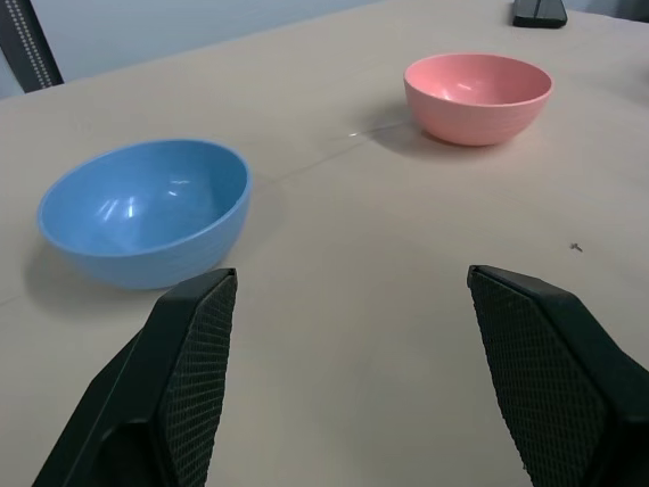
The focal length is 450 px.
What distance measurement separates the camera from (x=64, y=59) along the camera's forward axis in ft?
2.532

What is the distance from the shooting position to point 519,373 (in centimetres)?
8.0

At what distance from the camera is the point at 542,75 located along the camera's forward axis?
1.322ft

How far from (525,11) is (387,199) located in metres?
0.545

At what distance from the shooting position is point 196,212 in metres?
0.334

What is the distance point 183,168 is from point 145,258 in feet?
0.383

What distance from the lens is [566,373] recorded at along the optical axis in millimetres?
67

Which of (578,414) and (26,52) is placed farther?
(26,52)

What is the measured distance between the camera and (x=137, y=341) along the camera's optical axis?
0.223ft

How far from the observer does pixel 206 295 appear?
0.081 metres

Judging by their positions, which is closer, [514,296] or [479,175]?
[514,296]

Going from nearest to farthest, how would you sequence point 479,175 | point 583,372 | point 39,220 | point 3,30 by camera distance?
1. point 583,372
2. point 39,220
3. point 479,175
4. point 3,30

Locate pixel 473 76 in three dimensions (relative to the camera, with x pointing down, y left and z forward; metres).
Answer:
(-0.170, -0.151, 0.457)

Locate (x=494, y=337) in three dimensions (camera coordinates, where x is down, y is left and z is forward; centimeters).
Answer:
(1.9, -3.5, 9.2)

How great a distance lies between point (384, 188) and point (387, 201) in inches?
0.77

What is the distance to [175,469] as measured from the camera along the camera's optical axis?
62 millimetres

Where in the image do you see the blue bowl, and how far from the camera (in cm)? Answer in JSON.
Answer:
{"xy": [144, 211], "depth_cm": 33.3}

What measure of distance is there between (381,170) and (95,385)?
35.5cm
